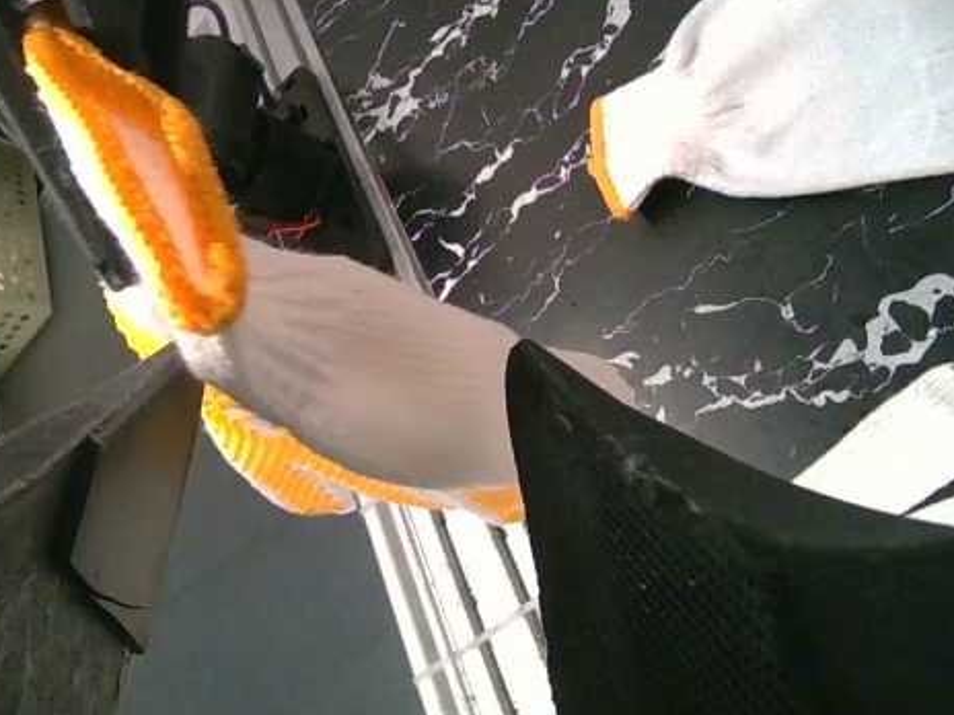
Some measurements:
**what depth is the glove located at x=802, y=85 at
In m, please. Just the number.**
0.349

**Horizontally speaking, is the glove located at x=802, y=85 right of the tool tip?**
Yes

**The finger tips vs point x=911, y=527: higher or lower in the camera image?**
Higher

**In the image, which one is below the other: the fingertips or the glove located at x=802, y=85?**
The fingertips

